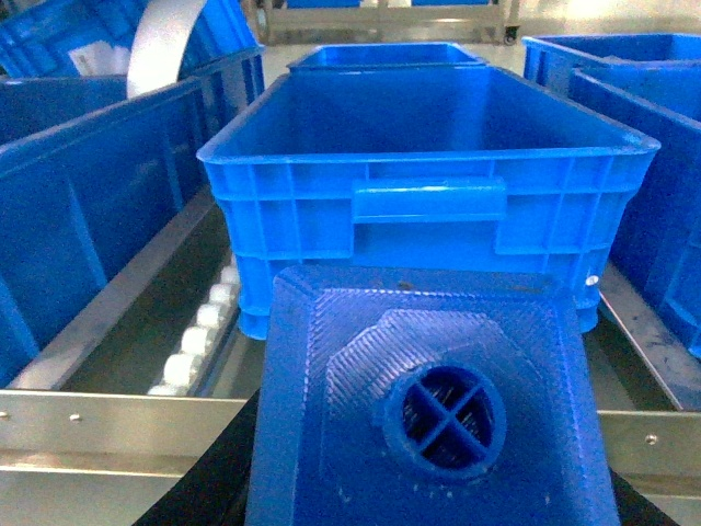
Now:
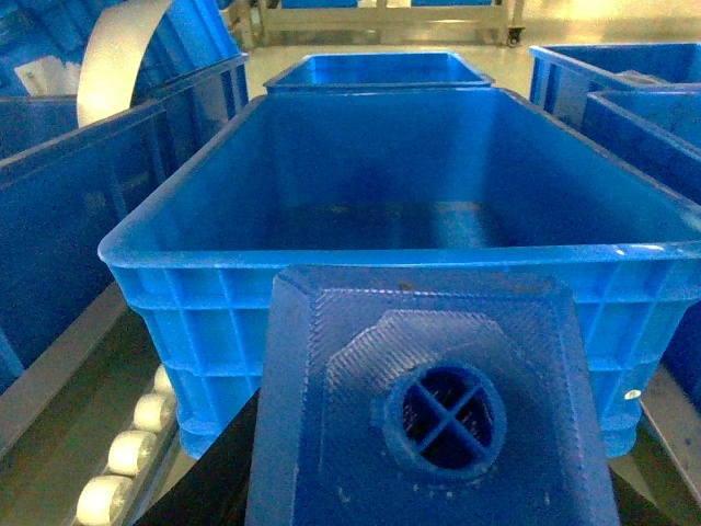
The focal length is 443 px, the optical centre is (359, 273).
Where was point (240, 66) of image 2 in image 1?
[257, 56]
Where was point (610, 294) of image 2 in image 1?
[568, 186]
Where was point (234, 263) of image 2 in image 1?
[301, 160]
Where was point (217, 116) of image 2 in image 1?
[239, 98]
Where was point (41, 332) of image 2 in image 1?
[116, 257]
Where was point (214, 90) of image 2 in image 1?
[237, 75]
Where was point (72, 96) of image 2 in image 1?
[121, 75]
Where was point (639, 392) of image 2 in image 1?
[596, 279]
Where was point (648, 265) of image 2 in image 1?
[594, 162]
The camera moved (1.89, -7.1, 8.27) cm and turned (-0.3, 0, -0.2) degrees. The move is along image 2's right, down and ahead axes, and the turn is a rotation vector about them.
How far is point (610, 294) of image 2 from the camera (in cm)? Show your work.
Match in image 1: (568, 186)
Lens distortion: small
Corrected for the turn = (568, 186) rotated by (0.3, 0, 0.2) degrees = (569, 184)
Shift in y = 184 - 294 = -110 px
Pixels from centre = 184 - 273 = -89 px
Depth = (focal length × move down - pixels from centre × move ahead) / shift = (443 × (-7.1) - (-89) × 8.27) / (-110) = (-3145.3 - (-736.03)) / (-110) = -2409.27 / (-110) = 21.9 cm
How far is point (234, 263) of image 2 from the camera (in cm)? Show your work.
Match in image 1: (301, 160)
Lens distortion: small
Corrected for the turn = (301, 160) rotated by (0.3, 0, 0.2) degrees = (301, 157)
Shift in y = 157 - 263 = -106 px
Pixels from centre = 157 - 273 = -116 px
Depth = (focal length × move down - pixels from centre × move ahead) / shift = (443 × (-7.1) - (-116) × 8.27) / (-106) = (-3145.3 - (-959.32)) / (-106) = -2185.98 / (-106) = 20.6 cm
